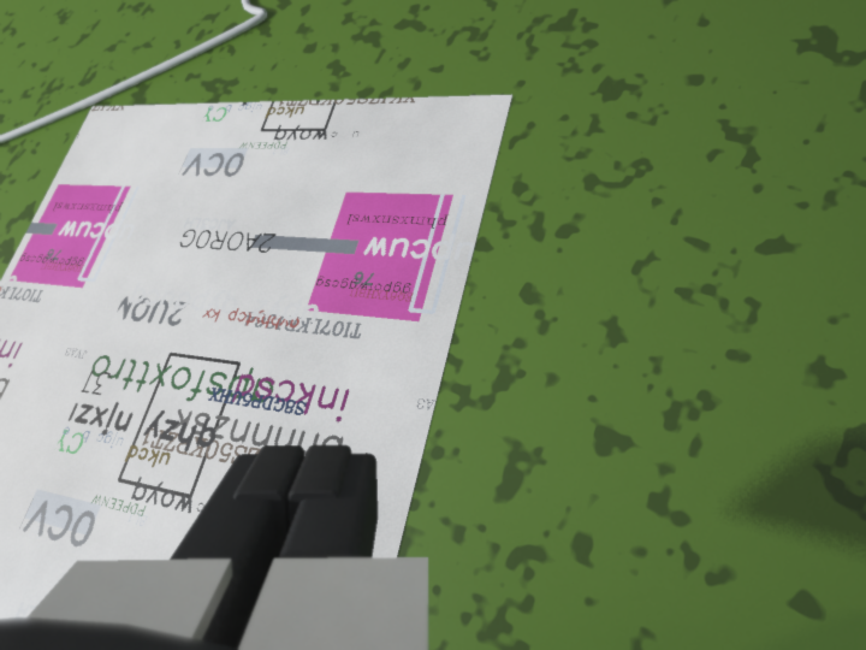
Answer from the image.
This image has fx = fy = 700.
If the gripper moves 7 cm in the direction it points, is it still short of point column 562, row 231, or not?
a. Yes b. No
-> a
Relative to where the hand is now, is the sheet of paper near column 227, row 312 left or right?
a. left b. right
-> a
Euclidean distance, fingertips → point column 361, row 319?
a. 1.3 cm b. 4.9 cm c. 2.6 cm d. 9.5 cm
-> d
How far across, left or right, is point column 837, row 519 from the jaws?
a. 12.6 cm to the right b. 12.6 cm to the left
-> a
